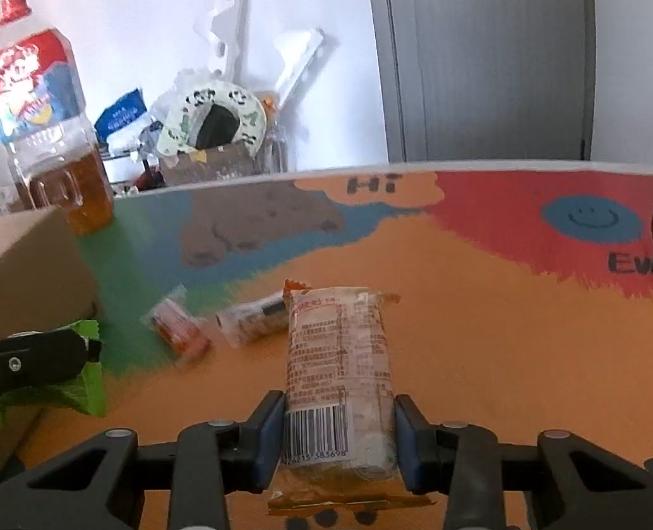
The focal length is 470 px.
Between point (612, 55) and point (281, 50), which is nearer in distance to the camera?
point (612, 55)

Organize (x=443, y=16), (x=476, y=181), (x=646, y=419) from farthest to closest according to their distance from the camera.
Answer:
(x=443, y=16) → (x=476, y=181) → (x=646, y=419)

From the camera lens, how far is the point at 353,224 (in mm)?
418

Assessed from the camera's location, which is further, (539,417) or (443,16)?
(443,16)

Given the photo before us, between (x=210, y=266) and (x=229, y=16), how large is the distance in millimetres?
1612

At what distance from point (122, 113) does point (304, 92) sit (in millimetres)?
836

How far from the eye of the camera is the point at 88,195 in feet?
1.606

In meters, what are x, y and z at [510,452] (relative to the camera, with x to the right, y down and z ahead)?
(0.038, 0.038, 0.087)

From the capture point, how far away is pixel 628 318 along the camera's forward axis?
26.3 cm

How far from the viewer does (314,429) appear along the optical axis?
126mm

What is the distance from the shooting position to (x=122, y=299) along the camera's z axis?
0.376 metres

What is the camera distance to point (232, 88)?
5.077ft

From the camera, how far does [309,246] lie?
397 mm

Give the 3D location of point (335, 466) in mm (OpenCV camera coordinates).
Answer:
(2, 52, 115)

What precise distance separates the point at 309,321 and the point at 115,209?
1.577 feet

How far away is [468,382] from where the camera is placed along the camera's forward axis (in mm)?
248

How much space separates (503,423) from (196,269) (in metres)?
0.279
